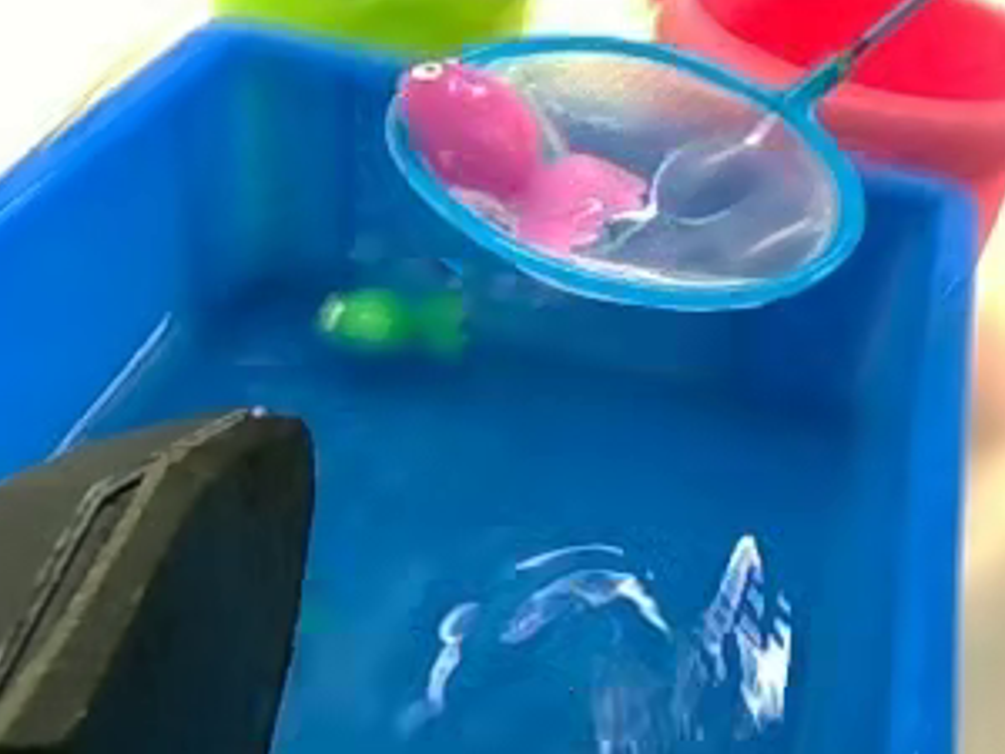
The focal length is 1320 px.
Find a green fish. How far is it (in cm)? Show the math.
Position in the image: (376, 323)
Edge pixels: (316, 319), (463, 325)
Apparent size = sqrt((463 - 316)**2 + (325 - 319)**2) = 147 px
Physical size ~ 3.7 cm
Depth = focal length * physical size / apparent size = 1320 * 3.7 / 147 = 33.2 cm
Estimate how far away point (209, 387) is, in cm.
31.3
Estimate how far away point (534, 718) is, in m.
0.241
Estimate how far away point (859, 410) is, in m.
0.311
